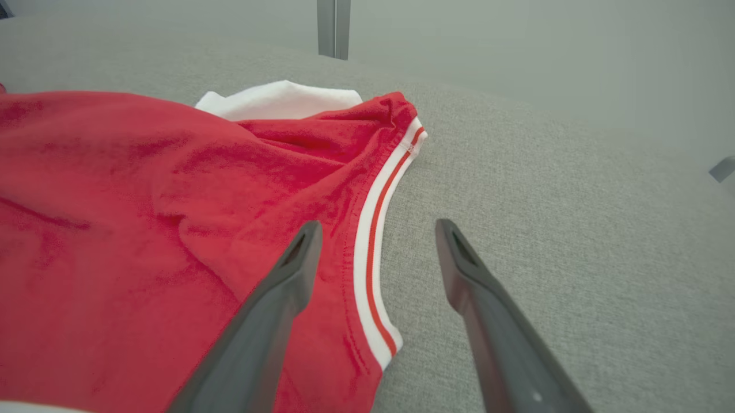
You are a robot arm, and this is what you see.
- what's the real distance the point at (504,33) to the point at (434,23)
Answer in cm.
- The real-world distance between the point at (504,33) and the point at (434,23) is approximately 13.9 cm.
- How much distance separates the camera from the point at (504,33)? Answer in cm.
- The point at (504,33) has a depth from the camera of 55.6 cm.
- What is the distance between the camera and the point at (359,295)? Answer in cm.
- Relative to the camera, the point at (359,295) sits at a depth of 14.1 cm.
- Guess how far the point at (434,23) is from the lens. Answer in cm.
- The point at (434,23) has a depth from the camera of 57.4 cm.
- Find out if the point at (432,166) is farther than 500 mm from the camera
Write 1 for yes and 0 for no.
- 0
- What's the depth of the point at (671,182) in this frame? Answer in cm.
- The point at (671,182) is at a depth of 25.5 cm.
